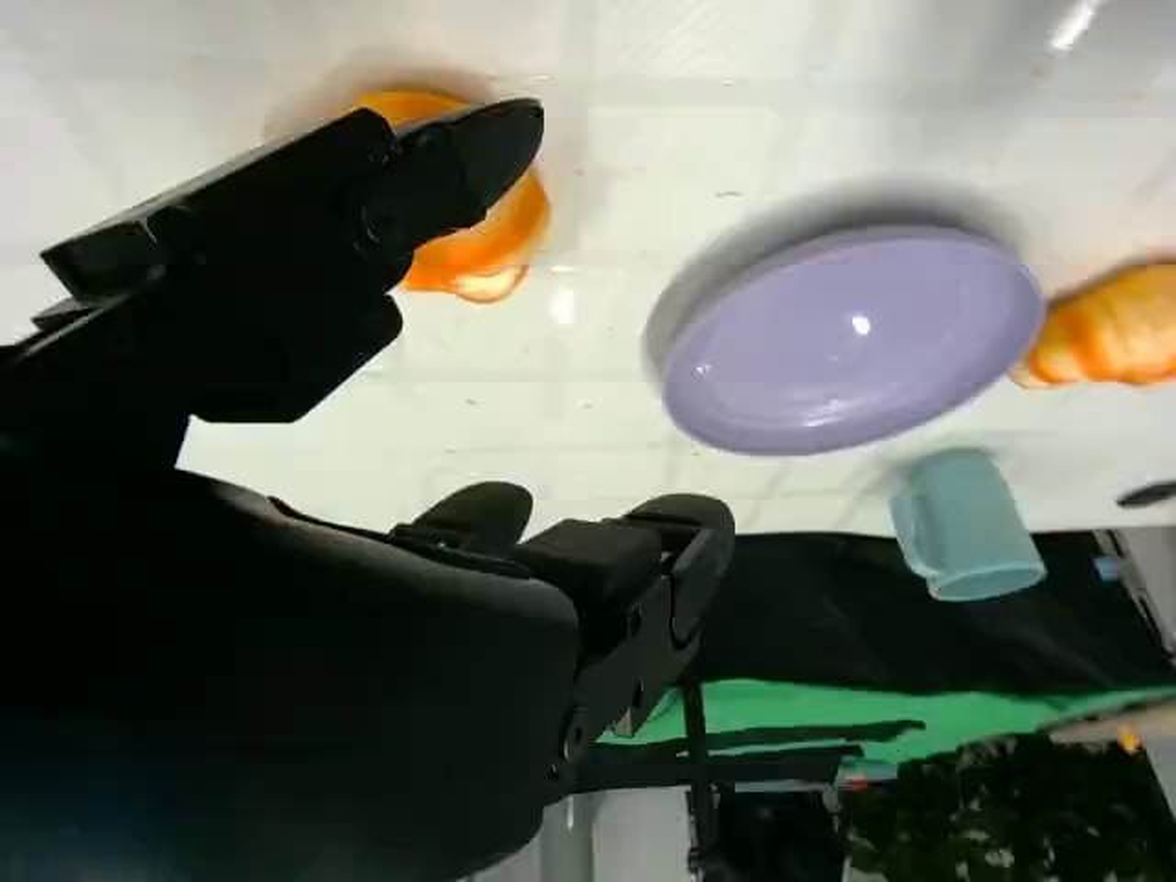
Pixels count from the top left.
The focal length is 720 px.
A straight line from the lilac plate located at (846, 340) to the white table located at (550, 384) would be 0.170 meters long.
The width across the teal mug works out to 0.095 meters.
